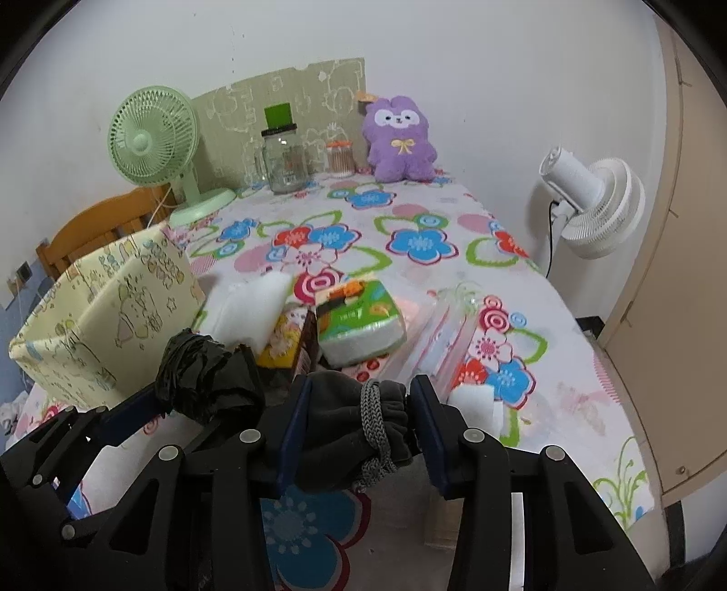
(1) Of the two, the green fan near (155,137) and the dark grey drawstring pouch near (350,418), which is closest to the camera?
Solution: the dark grey drawstring pouch
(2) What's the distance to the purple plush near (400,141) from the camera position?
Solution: 45.7 centimeters
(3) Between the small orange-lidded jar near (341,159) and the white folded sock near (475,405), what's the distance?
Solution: 54.3 centimeters
